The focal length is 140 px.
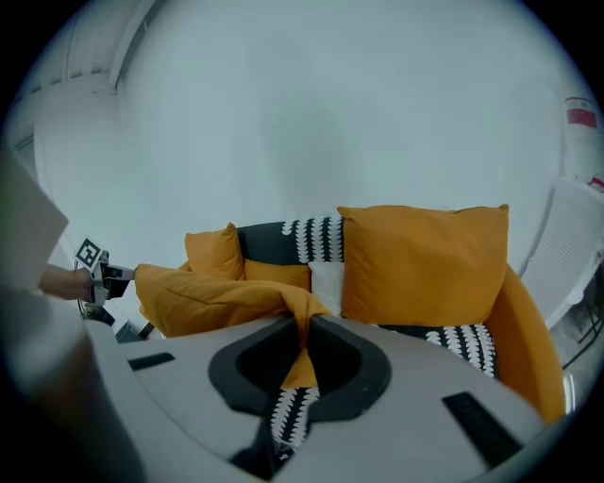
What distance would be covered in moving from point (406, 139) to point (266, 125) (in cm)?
46.8

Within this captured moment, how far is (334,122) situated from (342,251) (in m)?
0.43

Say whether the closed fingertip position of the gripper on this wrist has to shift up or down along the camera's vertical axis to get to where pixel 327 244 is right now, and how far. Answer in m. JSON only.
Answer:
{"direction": "up", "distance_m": 0.043}

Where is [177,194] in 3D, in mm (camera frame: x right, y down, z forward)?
(-941, -355, 832)

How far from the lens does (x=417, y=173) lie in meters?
0.35

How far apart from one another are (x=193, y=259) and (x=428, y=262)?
1.01 metres

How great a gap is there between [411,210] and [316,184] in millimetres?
321

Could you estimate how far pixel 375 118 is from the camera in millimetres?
311

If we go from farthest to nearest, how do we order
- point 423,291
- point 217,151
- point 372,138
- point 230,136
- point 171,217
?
point 171,217 → point 217,151 → point 230,136 → point 372,138 → point 423,291

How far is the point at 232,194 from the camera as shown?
0.65 meters

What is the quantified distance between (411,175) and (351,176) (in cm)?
19.6

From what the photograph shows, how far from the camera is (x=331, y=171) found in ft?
1.47

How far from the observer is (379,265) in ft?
1.04

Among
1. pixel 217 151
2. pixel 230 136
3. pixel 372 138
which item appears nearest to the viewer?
pixel 372 138

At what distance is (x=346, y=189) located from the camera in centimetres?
46.3

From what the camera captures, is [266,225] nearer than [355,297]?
No

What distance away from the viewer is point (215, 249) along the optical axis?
1.937ft

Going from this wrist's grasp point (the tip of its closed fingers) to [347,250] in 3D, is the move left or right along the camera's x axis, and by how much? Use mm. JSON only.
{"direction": "right", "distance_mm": 129}

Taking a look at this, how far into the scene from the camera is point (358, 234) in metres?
0.34

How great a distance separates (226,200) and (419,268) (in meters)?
0.85

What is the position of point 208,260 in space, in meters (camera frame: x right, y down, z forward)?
(-0.463, 0.092, 0.613)

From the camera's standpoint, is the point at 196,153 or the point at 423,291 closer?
the point at 423,291

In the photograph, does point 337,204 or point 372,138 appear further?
point 337,204

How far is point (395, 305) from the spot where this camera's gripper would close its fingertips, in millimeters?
349

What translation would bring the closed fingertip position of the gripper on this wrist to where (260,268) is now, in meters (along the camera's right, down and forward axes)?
(-0.193, 0.069, 0.526)

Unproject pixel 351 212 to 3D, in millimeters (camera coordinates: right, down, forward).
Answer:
(126, -77, 359)

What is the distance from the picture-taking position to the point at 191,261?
0.72 metres
